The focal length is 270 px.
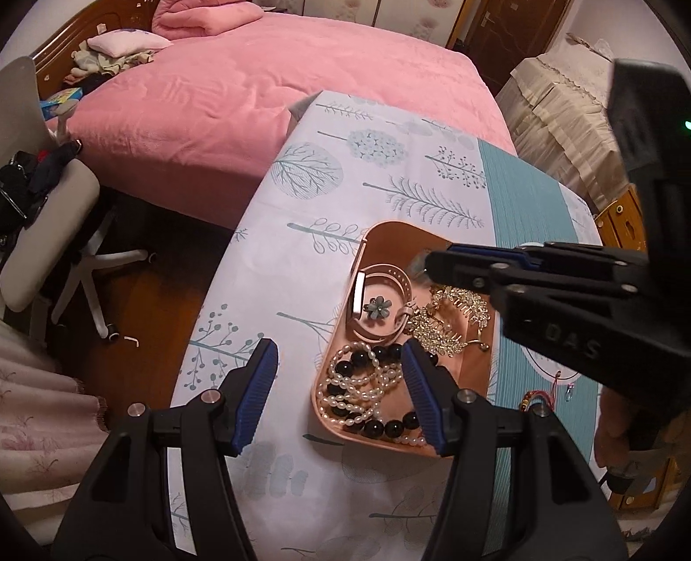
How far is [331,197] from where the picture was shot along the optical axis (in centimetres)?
28.8

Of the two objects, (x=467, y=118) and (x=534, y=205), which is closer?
(x=534, y=205)

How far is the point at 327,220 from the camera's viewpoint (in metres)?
0.27

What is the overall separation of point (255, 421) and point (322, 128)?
0.38 meters

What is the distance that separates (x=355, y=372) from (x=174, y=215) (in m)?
1.07

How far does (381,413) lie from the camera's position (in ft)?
0.65

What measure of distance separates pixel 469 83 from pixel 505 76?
2231mm

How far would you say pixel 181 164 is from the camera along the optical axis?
51.8 cm

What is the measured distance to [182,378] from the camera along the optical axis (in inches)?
7.14

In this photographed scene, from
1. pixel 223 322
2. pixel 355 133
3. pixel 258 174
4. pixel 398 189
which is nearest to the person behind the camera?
pixel 223 322

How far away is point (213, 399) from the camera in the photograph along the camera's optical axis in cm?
7.4

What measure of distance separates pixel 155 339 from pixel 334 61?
1199 mm

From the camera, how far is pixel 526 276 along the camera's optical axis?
0.08m

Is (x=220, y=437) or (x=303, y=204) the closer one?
(x=220, y=437)

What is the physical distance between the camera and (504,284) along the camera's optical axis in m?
0.09

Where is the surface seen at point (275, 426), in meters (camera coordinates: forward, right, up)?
(0.183, -0.054, -0.115)

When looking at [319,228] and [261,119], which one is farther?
[261,119]

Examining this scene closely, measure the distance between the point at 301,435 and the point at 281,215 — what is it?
20.8 cm

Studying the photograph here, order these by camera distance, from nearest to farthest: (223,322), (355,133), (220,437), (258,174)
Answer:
(220,437), (223,322), (355,133), (258,174)

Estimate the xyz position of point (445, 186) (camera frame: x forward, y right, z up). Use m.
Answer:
(0.334, 0.137, 0.128)

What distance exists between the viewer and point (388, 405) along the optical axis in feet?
0.67

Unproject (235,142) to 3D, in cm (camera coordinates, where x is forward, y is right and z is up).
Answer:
(51.2, -24.7, 30.9)

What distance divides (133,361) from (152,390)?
12.9 centimetres
